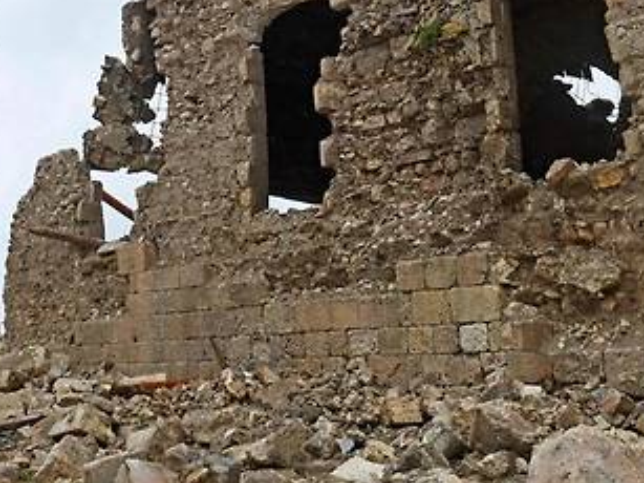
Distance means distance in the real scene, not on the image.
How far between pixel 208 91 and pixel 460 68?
2770mm

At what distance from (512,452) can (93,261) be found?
5.44 m

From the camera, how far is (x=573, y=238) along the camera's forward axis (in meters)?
7.02

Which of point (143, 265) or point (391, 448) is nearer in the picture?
point (391, 448)

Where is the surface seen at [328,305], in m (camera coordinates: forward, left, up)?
(8.08, -0.04, -0.50)

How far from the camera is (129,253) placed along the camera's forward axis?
9.80 metres

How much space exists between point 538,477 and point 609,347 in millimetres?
2819

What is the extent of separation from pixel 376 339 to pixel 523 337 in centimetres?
124

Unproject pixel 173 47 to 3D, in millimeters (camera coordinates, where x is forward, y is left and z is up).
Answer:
(9898, 1486, 1938)

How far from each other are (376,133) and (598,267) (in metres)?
2.13

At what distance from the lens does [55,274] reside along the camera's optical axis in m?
10.6

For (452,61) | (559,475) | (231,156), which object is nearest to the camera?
(559,475)

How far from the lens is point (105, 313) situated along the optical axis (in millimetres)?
10010

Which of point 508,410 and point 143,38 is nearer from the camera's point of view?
point 508,410

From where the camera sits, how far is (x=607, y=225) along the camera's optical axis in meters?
6.88

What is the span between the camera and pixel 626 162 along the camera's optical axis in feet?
22.3

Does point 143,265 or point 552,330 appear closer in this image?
point 552,330

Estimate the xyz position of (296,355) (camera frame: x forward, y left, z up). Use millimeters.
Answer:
(8261, 213, -920)

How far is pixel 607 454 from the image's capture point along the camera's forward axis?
3.96 metres

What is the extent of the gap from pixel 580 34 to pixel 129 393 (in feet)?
19.1

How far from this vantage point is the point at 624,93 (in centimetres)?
680

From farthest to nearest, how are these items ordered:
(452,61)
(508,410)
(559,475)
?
(452,61) > (508,410) > (559,475)

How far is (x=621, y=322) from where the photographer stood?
6751 millimetres
